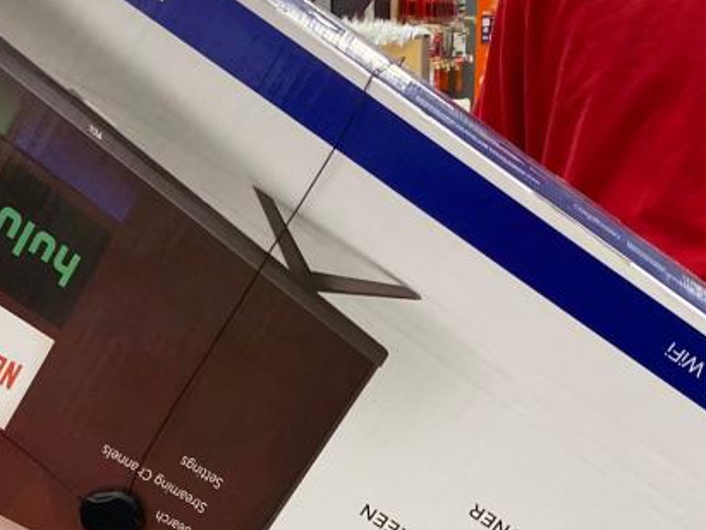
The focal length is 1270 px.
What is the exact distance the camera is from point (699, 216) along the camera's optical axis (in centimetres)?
127

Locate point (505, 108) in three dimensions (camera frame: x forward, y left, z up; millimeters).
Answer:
(1497, -178, 182)

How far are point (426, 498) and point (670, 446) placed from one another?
0.48 feet

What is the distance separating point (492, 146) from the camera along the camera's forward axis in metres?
0.76

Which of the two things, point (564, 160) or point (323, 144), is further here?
point (564, 160)

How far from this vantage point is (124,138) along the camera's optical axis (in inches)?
28.2

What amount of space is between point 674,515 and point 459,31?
234 inches

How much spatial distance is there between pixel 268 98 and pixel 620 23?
70 cm

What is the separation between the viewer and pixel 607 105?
132cm

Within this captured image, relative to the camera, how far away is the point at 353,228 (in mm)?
720

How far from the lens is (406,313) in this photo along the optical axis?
731mm

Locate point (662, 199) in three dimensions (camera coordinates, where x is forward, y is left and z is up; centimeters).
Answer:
(128, -31, 6)

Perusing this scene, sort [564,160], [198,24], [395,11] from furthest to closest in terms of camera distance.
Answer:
1. [395,11]
2. [564,160]
3. [198,24]

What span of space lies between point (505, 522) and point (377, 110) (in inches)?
10.0

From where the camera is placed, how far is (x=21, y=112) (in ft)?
2.34

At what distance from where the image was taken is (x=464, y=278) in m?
0.72

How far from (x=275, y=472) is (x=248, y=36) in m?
0.25

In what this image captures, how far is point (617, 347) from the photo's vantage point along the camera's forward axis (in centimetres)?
72

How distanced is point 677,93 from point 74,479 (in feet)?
2.55

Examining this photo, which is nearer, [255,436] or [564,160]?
[255,436]

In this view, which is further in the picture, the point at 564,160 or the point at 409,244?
the point at 564,160

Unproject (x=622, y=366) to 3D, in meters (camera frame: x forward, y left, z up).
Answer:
(0.73, -0.15, -0.06)

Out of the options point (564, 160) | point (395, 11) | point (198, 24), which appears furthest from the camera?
point (395, 11)
